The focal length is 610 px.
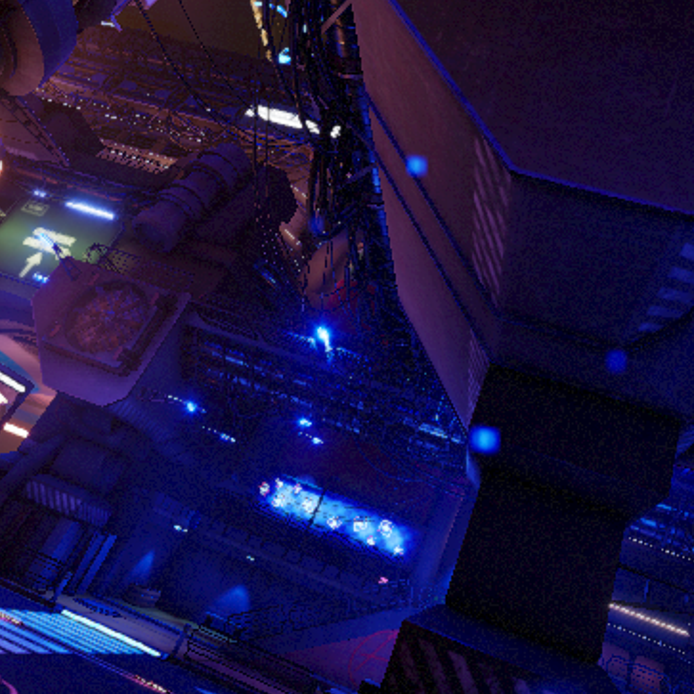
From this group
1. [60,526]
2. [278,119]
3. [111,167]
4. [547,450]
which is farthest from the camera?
[278,119]

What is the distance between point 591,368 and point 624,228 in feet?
10.4

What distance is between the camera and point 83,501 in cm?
3051

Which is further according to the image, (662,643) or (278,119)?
(278,119)

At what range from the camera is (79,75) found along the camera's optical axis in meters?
69.6

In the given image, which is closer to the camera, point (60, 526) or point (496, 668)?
point (496, 668)

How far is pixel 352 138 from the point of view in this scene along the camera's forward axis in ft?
54.7

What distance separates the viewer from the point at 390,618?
30163 mm

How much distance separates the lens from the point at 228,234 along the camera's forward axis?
40704mm

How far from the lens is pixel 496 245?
273 inches

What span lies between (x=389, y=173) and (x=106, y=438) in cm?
2479

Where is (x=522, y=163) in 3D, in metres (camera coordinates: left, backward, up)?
(-1.66, -5.42, 1.73)

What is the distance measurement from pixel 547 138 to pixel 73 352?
27.9 metres

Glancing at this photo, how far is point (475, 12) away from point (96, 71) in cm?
7502

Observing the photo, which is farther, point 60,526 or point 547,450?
point 60,526

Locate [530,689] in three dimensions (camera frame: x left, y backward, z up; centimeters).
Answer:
(-227, -759, -410)

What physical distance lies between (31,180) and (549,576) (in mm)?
44902

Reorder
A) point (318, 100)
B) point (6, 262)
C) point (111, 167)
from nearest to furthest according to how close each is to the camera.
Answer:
1. point (318, 100)
2. point (6, 262)
3. point (111, 167)

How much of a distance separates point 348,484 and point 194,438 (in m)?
14.0

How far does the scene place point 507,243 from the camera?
6542 mm

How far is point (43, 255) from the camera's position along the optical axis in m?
39.4

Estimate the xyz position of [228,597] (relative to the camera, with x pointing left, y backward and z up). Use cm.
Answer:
(631, -3825, -1403)

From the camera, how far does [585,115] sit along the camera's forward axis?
5560 mm
